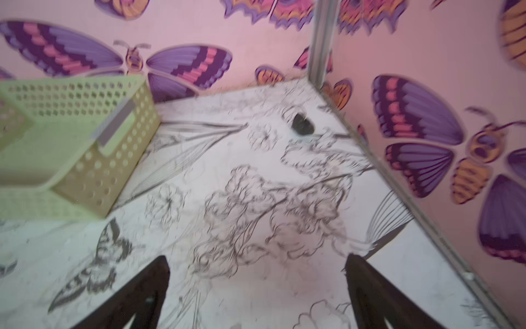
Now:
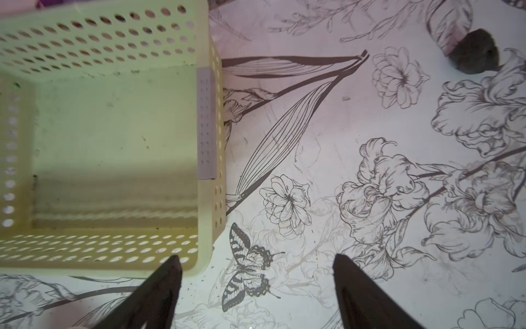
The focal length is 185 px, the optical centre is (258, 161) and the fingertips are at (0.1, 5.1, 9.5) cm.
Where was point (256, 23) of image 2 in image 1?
[189, 109]
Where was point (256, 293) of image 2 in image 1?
[96, 289]
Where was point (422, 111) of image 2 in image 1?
[275, 153]
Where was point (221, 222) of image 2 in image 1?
[100, 204]
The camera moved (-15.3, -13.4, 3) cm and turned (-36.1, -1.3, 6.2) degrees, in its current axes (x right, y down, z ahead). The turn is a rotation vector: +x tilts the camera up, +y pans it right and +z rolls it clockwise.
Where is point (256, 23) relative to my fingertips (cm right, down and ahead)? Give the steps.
In image 1: (189, 109)
Lens distortion: small
Without the rotation = (189, 109) rotated by (36.1, 1.3, -6.2) degrees = (143, -56)
Shift in x = 143 - 256 = -113 px
Pixels from centre = 143 - 258 = -115 px
Depth = (focal length × move right - pixels from centre × move ahead) / shift = (185 × (-15.3) - (-115) × 3) / (-113) = (-2830.5 - (-345)) / (-113) = -2485.5 / (-113) = 22.0 cm
Right of the camera ≈ -0.2 cm
Down from the camera ≈ -15.3 cm
Offset = (right, down, depth) - fingertips = (-0.2, -15.3, 22.0) - (0.1, 5.1, 9.5) = (-0.3, -20.4, 12.5) cm
Between the fingers? no
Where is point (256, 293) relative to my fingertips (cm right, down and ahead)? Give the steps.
In image 1: (96, 289)
Lens distortion: small
Without the rotation = (96, 289) rotated by (36.1, 1.3, -6.2) degrees = (140, 168)
Shift in y = 168 - 293 = -125 px
Pixels from centre = 168 - 161 = 7 px
Depth = (focal length × move down - pixels from centre × move ahead) / shift = (185 × (-13.4) - 7 × 3) / (-125) = (-2479 - 21) / (-125) = -2500 / (-125) = 20.0 cm
Right of the camera ≈ -0.2 cm
Down from the camera ≈ 13.3 cm
Offset = (right, down, depth) - fingertips = (-0.2, 13.3, 20.0) - (0.1, 5.1, 9.5) = (-0.3, 8.2, 10.5) cm
Between the fingers? no
